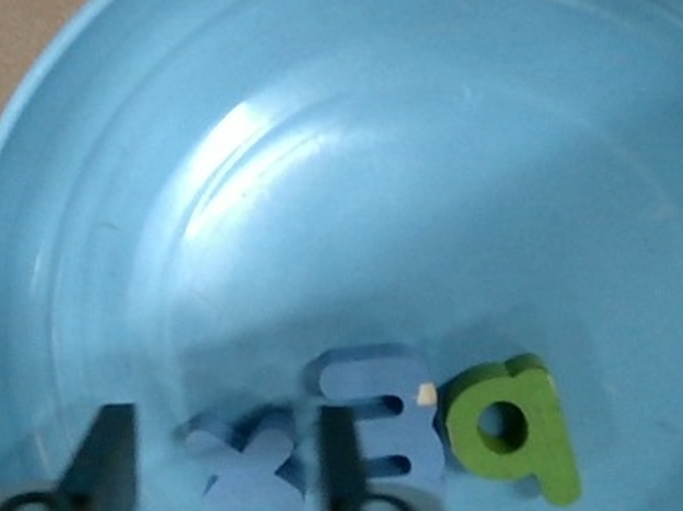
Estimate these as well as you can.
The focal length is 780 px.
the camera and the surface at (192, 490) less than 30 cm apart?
Yep.
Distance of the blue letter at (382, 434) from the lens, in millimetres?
173 mm.
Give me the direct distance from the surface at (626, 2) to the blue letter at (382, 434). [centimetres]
10.1 cm.
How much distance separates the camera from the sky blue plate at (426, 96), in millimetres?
162 mm.
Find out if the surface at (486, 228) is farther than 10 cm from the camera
Yep.
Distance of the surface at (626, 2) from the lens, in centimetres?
15.0 cm.
